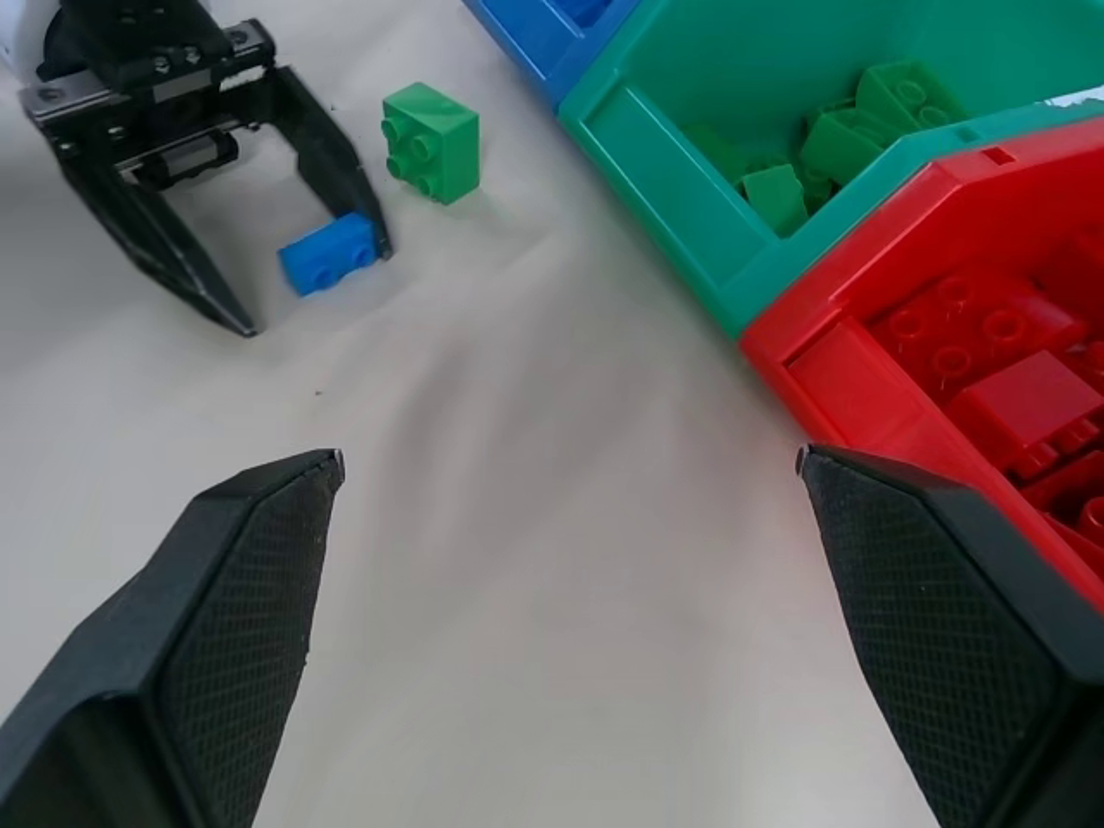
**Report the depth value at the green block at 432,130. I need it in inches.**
About 9.2 in

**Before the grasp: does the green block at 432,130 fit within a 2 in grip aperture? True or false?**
True

